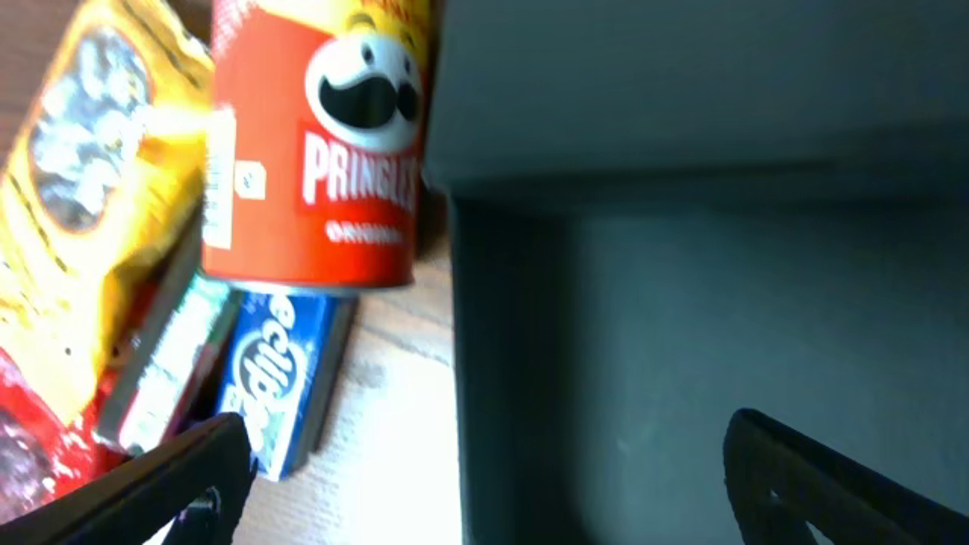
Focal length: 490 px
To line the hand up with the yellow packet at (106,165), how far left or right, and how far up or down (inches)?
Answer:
left: 5.7 inches and up: 1.2 inches
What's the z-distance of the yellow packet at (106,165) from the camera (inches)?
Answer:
~7.4 inches
